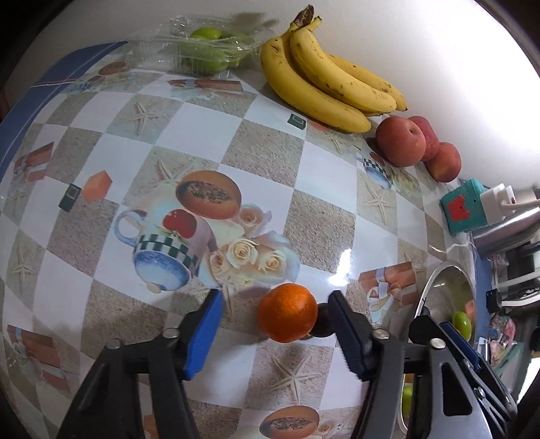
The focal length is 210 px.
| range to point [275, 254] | 161 mm. |
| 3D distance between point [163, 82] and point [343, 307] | 292 mm. |
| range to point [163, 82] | 173 mm. |
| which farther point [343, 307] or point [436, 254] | Point [436, 254]. |
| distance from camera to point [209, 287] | 139 mm. |
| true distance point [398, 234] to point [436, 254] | 100 mm. |
